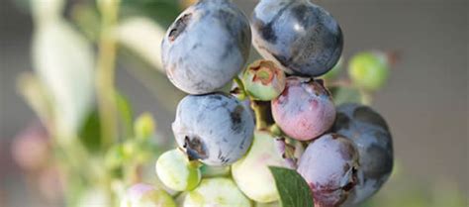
The blueberry at (213,128) lies at a distance from the pale green fruit at (258,168) of about 1 centimetre.
